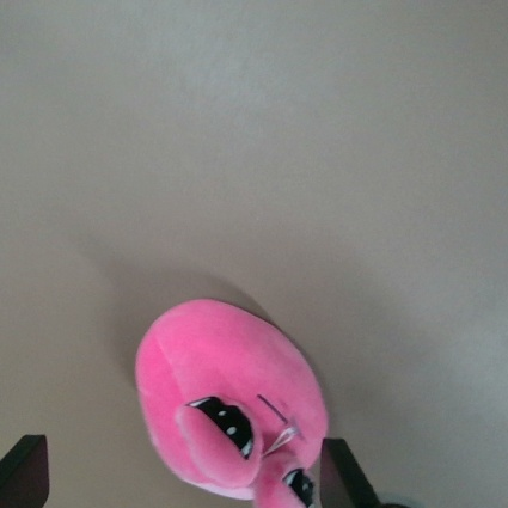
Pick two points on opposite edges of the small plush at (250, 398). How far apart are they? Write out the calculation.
Physical size ≈ 13.9 cm
Opposite edges: (192, 483), (290, 341)
Size in the image = √((290 - 192)² + (483 - 341)²) = 173 px
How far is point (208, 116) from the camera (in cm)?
40.5
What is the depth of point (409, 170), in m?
0.39
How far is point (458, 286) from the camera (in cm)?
41.3
